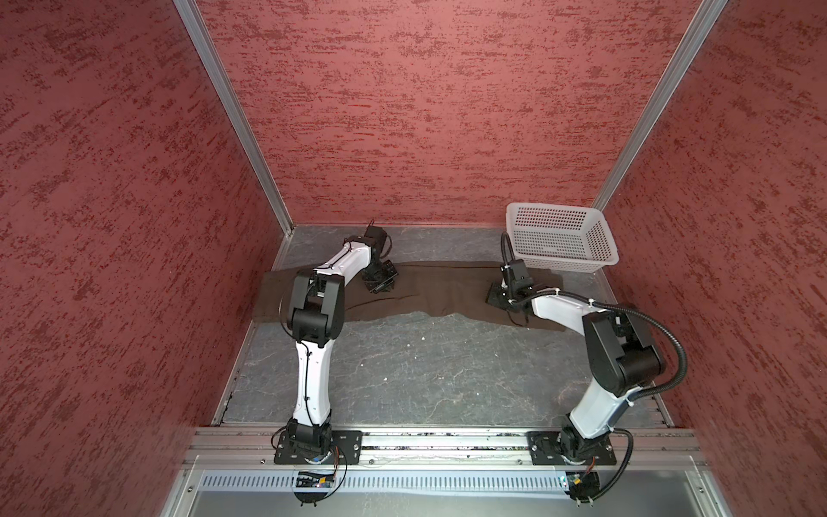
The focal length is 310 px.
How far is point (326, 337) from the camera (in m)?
0.596
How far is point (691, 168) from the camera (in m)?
0.791
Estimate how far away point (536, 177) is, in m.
1.092
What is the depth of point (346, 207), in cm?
120.3
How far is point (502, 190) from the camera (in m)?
1.127
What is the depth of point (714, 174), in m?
0.729
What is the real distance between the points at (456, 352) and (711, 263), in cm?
66.6
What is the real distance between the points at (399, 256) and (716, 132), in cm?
92.3
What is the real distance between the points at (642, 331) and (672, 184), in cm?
56.9
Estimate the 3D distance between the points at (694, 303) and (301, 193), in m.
1.240
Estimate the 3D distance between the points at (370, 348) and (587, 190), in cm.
94.2
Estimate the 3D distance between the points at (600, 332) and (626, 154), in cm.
76.6
